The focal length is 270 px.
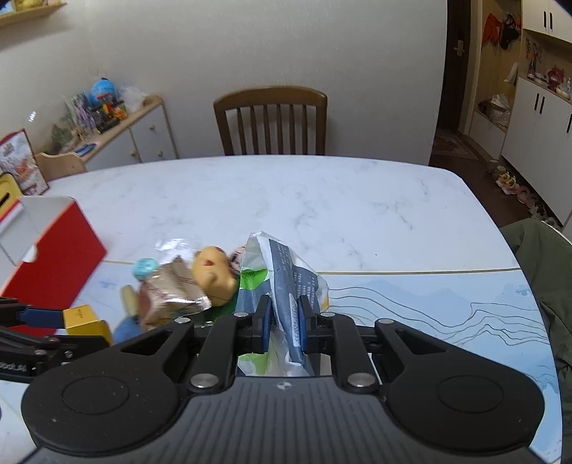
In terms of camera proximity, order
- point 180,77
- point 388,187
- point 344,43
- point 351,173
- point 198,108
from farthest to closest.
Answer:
point 198,108 → point 180,77 → point 344,43 → point 351,173 → point 388,187

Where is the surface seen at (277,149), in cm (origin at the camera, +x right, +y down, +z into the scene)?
(-2.5, -38.3, 111.3)

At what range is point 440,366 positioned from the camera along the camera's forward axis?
5.5 cm

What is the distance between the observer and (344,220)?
378mm

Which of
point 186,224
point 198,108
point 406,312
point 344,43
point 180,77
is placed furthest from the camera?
point 198,108

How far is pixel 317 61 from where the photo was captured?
902mm

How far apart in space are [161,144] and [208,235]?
94.0 cm

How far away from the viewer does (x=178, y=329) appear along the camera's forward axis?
82 millimetres

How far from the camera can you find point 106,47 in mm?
803

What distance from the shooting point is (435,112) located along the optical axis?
38.82 inches

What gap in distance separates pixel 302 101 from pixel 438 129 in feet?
7.402

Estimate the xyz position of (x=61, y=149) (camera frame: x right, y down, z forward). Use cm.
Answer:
(-81.5, -32.7, 68.5)

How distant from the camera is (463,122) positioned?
7.274 ft

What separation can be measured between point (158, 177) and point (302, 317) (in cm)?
51.3

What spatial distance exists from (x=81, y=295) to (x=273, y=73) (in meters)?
1.035

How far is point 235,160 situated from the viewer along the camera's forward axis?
20.94 inches

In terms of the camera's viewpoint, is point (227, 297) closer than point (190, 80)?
Yes

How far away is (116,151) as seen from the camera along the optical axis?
0.771m

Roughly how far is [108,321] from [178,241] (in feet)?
0.492

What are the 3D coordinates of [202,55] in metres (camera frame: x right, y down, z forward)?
(-0.340, -0.769, 0.894)

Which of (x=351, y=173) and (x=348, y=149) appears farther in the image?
(x=348, y=149)

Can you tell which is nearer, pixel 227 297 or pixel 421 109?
pixel 227 297

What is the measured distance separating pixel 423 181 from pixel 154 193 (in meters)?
0.512
